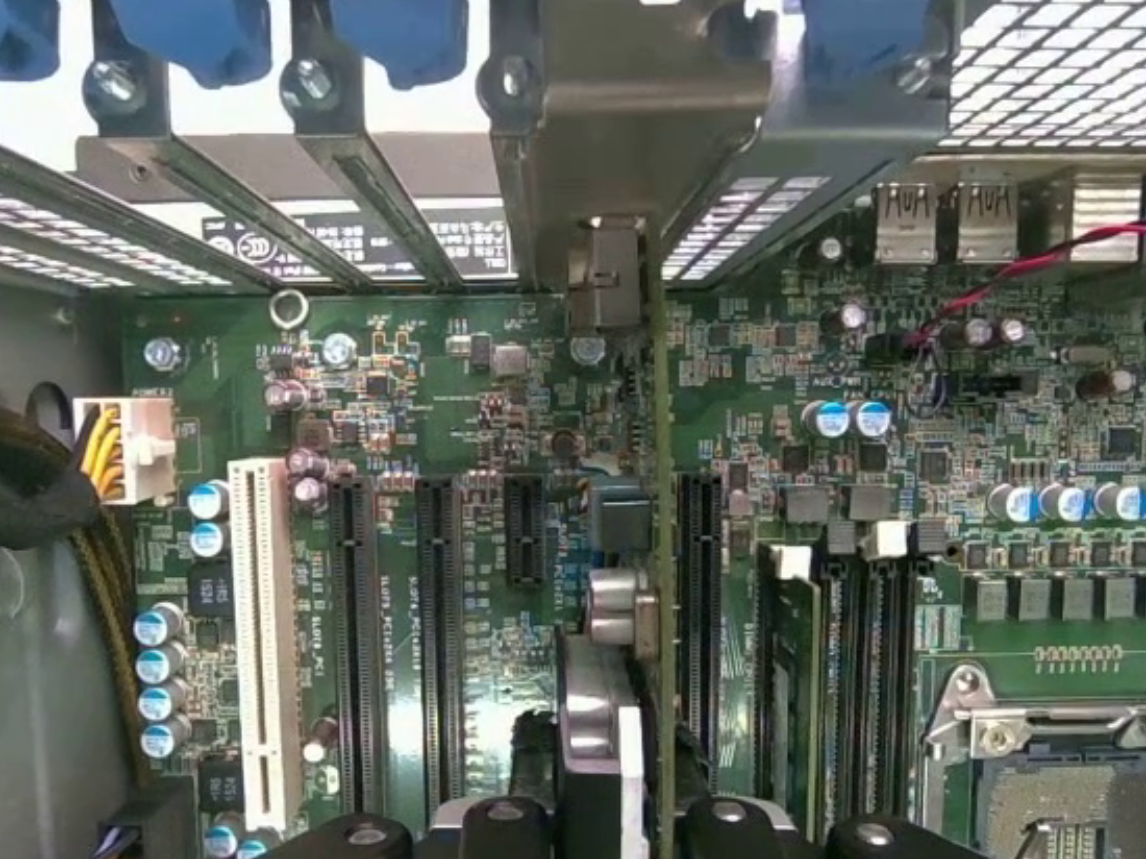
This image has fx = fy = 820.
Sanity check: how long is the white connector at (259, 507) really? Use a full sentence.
At full length, the white connector at (259, 507) measures close to 0.084 metres.
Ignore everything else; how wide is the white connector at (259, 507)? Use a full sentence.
Edge to edge, the white connector at (259, 507) spans 0.012 metres.
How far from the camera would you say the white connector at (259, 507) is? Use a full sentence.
The estimated depth of the white connector at (259, 507) from the camera is 0.181 metres.
